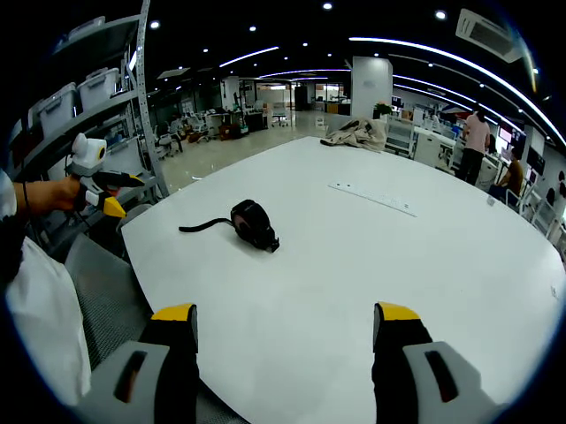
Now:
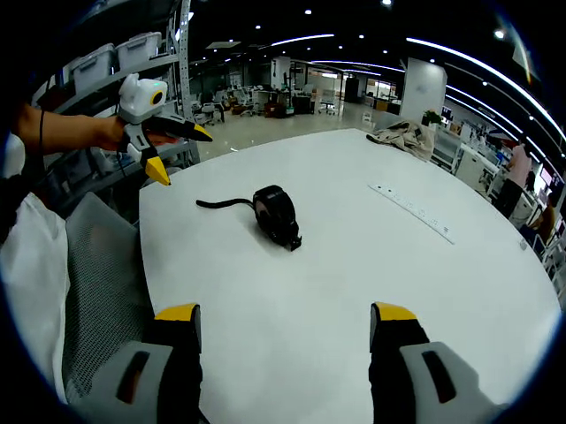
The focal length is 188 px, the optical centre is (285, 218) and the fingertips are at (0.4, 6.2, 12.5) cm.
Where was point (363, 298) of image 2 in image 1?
[346, 286]
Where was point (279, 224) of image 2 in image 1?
[258, 231]
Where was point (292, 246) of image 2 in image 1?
[273, 247]
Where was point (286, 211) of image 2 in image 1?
[262, 219]
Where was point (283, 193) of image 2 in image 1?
[256, 204]
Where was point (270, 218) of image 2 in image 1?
[249, 228]
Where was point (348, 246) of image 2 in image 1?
[321, 240]
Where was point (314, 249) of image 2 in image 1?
[292, 249]
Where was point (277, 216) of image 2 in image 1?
[255, 225]
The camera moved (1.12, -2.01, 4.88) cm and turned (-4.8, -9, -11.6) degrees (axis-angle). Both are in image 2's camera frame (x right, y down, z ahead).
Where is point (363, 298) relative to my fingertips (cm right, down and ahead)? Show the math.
Match in image 1: (346, 286)
Lens distortion: too large to triangulate
Depth by eye: about 25.0 cm
Right of the camera: about 11.7 cm
Down from the camera: about 12.2 cm
Offset = (right, down, depth) - fingertips = (11.7, 12.2, 25.0) - (0.4, 6.2, 12.5) = (11.3, 6.0, 12.5) cm
Between the fingers? no
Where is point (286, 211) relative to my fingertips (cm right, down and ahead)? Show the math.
Match in image 1: (262, 219)
Lens distortion: small
With the camera's turn undone = (262, 219) rotated by (4.8, 9, 11.6) degrees = (293, 202)
Parallax in y = 202 - 211 = -9 px, too small to triangulate
Depth by eye: about 29.9 cm
Right of the camera = (x - centre x) * depth / focal length = (286 - 285) * 29.9 / 188 = 0.2 cm
Down from the camera = (y - centre y) * depth / focal length = (211 - 218) * 29.9 / 188 = -1.1 cm
Offset = (right, down, depth) - fingertips = (0.2, -1.1, 29.9) - (0.4, 6.2, 12.5) = (-0.2, -7.3, 17.4) cm
Between the fingers? no
